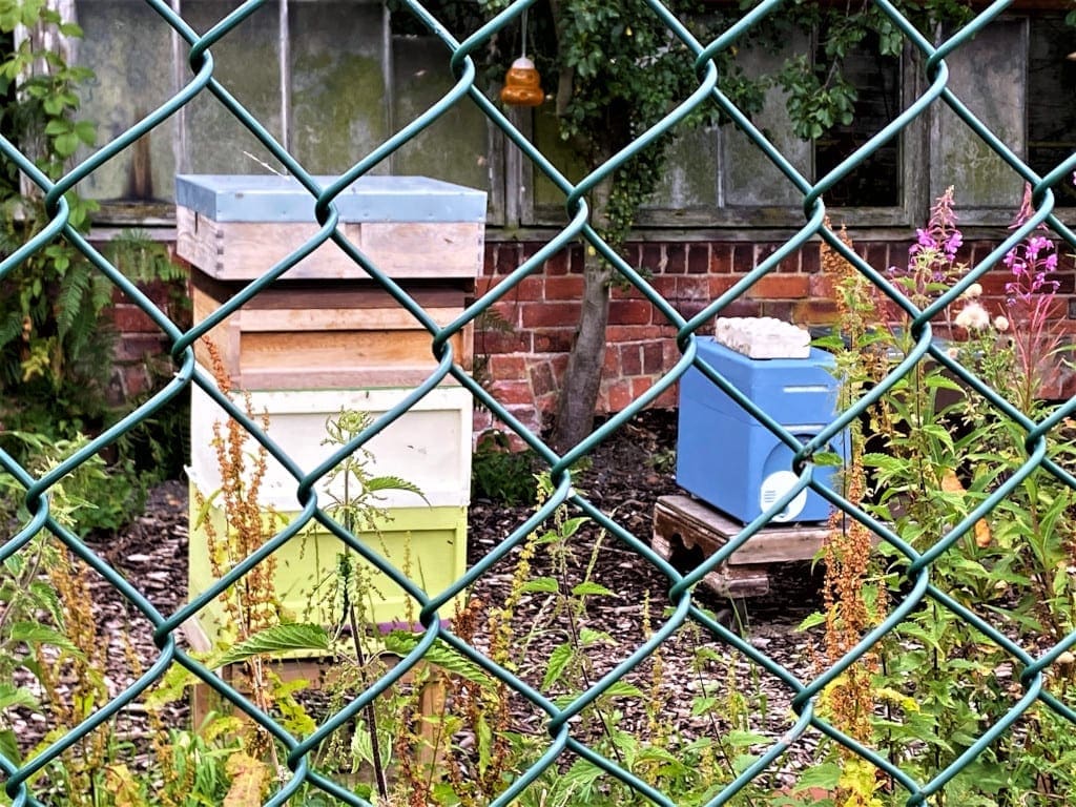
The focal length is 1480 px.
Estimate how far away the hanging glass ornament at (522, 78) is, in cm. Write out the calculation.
Edge pixels: (522, 56), (522, 106)
Physical size ≈ 19.9 cm
Apparent size = 106 − 56 = 50 px
Depth = focal length × physical size ÷ apparent size = 1480 × 19.9 ÷ 50 = 589.0 cm
